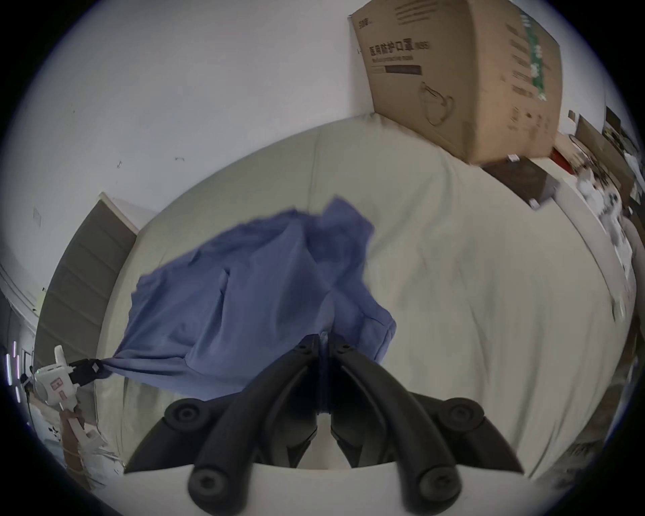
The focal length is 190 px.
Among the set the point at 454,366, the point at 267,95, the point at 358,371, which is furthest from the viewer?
the point at 267,95

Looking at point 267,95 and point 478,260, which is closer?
point 478,260

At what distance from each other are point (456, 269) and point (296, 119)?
82.3 centimetres

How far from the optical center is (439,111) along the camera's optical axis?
12.92 inches

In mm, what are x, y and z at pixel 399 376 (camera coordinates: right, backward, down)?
(81, -165, 123)

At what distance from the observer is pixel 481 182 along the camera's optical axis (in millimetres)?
278

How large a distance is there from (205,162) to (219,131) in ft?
0.546

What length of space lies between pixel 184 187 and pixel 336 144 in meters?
0.798

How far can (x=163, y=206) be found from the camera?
2.640 ft

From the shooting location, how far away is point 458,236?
0.234m

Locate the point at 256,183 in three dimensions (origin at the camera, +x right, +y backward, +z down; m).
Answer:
(-0.188, -0.502, -0.214)

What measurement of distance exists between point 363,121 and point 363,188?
1.559 ft

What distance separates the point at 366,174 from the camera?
376 millimetres

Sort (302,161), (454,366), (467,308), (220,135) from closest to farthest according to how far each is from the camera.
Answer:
(454,366)
(467,308)
(302,161)
(220,135)

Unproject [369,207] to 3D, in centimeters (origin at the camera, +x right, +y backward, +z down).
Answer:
(8.0, -31.5, -8.8)

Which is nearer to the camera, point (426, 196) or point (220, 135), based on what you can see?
point (426, 196)

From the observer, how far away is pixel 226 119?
0.600 m

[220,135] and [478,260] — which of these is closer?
[478,260]

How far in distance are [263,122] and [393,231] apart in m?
0.755

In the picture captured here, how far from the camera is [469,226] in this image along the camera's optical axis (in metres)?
0.236

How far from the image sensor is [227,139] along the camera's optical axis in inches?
26.49

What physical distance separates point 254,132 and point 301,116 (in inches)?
8.47

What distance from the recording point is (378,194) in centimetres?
32.8
